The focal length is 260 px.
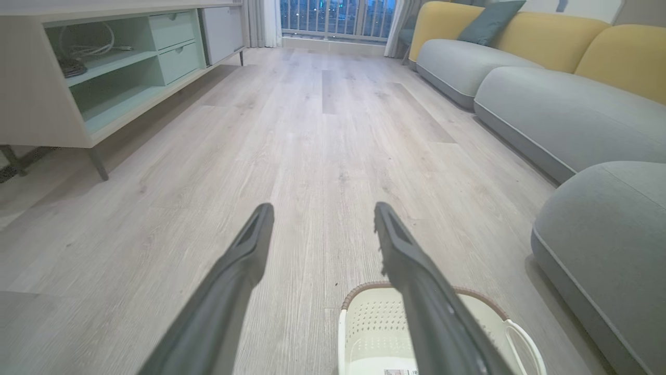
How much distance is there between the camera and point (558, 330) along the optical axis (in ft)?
1.90

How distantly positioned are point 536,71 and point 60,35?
227.0cm

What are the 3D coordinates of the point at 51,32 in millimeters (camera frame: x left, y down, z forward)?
(1022, -545, 865)

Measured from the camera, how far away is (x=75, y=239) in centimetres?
69.7

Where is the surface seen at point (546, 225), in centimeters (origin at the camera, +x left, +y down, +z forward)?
(-56.7, 11.8, 64.9)

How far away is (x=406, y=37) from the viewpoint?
330.0 centimetres

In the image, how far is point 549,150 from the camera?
112.3cm

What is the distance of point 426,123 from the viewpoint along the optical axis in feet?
5.36

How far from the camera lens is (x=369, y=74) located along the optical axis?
2.68m

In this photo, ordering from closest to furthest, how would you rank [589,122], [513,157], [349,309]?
[349,309]
[589,122]
[513,157]

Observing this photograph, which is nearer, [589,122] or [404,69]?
[589,122]

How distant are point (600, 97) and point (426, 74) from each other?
1.64 m

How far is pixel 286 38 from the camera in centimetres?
358.6

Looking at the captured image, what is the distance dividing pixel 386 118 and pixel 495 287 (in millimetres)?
1208

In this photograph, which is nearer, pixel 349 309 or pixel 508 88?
pixel 349 309

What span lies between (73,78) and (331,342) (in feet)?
3.43

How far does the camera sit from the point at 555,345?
55.2cm

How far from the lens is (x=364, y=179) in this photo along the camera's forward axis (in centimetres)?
104.8

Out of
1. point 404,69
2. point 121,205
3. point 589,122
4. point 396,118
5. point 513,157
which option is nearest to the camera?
point 121,205

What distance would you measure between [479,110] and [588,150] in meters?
0.81

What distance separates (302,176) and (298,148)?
9.33 inches

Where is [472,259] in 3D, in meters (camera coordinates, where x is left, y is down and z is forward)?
(-0.422, 0.235, 0.748)

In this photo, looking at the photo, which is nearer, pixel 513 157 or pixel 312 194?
pixel 312 194
